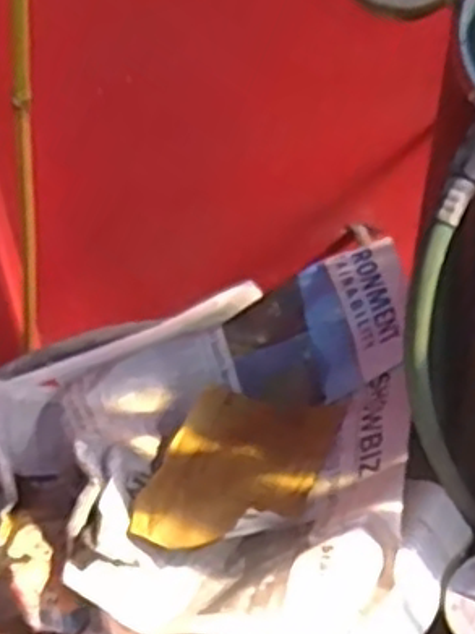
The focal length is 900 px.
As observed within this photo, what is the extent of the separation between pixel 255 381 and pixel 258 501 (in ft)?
0.38

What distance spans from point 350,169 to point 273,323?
30.1 cm

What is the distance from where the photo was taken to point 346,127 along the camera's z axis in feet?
2.98

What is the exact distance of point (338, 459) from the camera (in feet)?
1.92

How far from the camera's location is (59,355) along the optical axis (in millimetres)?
732

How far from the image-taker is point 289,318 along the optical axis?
0.68 meters

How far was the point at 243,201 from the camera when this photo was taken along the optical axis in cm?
93.0

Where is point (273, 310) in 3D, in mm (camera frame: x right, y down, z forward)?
(27, -3, 685)

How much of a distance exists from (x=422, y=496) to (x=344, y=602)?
91 mm

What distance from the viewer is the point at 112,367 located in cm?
69.6

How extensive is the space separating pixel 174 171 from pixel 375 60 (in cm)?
21.2

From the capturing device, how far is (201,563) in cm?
57.8

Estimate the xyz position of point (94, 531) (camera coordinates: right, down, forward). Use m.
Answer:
(-0.090, 0.135, 0.559)

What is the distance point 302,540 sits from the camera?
54.1 centimetres

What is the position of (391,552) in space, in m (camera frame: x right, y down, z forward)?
(0.088, 0.134, 0.498)

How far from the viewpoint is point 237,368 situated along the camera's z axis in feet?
2.21

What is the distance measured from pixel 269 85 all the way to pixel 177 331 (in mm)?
289
